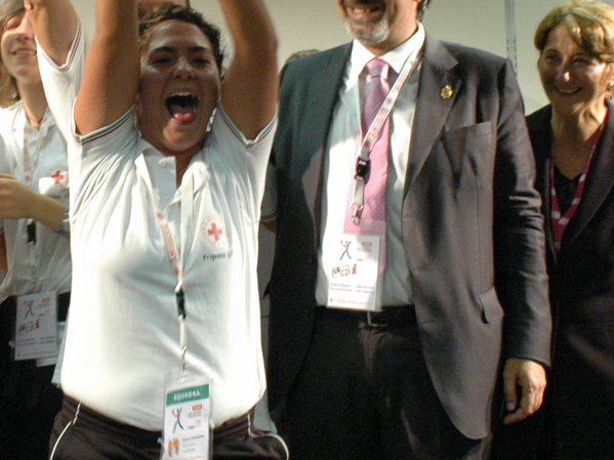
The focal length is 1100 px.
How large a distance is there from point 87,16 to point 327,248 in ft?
7.16

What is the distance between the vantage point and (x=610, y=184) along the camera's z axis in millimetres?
2565

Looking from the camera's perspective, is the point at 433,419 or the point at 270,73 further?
the point at 433,419

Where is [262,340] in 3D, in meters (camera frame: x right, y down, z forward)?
(-0.11, 0.25, 2.58)

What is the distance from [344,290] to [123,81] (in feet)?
2.25

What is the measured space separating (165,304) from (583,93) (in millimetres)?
1253

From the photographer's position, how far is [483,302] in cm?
227

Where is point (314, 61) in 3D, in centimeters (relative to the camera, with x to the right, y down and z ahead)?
(2, -37, 245)

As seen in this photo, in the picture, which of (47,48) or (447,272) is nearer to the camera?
(47,48)

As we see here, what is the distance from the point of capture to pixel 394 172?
2.29m

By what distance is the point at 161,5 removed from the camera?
2.02 meters

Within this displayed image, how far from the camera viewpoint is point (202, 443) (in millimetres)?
1738

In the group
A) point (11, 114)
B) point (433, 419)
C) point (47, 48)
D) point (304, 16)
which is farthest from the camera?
point (304, 16)

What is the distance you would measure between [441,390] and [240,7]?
2.78ft

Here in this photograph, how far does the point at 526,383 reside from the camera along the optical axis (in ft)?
7.71

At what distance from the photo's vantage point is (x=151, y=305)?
177 cm

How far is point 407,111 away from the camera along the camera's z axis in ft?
7.66

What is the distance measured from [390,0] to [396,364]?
0.74 meters

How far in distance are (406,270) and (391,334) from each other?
0.13 metres

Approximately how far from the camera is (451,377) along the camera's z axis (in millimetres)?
2198

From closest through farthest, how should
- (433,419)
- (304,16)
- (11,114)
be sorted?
(433,419)
(11,114)
(304,16)

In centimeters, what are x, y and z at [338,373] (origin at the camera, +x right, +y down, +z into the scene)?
(6, 28, 222)

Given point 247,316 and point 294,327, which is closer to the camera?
point 247,316
